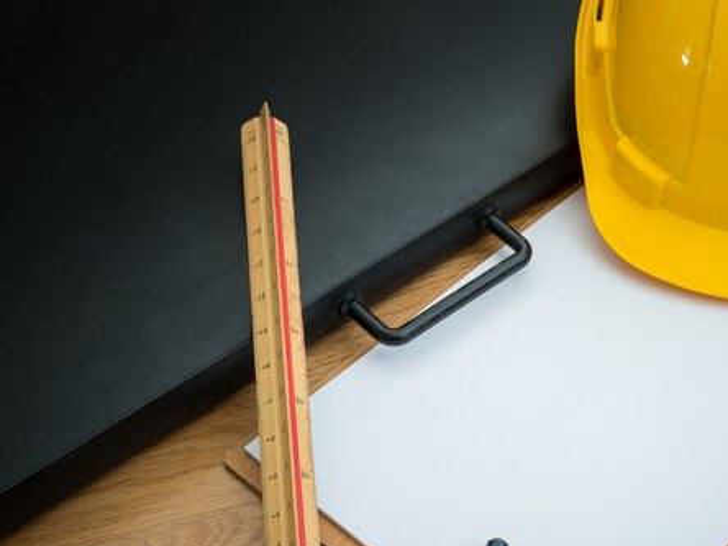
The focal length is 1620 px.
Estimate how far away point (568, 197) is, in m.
0.936
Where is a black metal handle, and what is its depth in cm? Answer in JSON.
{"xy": [448, 300], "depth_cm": 85.8}
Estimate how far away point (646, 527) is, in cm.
80.8
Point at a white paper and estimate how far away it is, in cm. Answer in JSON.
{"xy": [592, 418], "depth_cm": 84.1}
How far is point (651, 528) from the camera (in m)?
0.807
